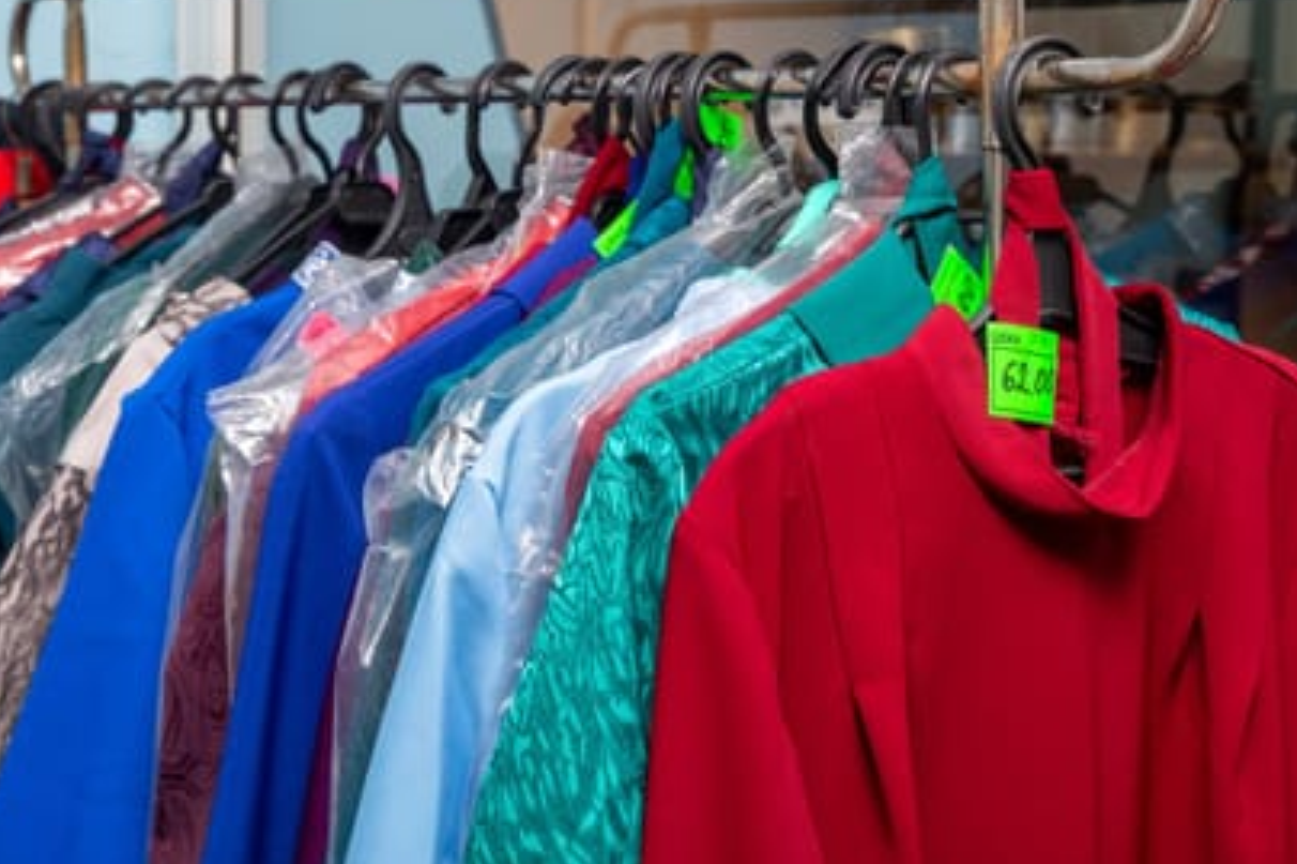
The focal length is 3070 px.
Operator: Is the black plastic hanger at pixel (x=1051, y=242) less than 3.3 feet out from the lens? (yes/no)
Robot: No.
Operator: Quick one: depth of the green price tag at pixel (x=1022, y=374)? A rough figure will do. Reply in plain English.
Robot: As far as I can tell, the green price tag at pixel (x=1022, y=374) is 7 feet from the camera.
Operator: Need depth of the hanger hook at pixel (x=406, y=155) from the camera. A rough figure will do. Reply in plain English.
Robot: The hanger hook at pixel (x=406, y=155) appears at a camera distance of 8 feet.
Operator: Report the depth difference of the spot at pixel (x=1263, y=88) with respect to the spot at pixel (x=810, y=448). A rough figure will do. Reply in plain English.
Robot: The range offset of the spot at pixel (x=1263, y=88) beyond the spot at pixel (x=810, y=448) is 3 feet.
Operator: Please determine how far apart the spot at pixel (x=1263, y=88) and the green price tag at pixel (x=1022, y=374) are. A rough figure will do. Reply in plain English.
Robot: The vector from the spot at pixel (x=1263, y=88) to the green price tag at pixel (x=1022, y=374) has a length of 3 feet.
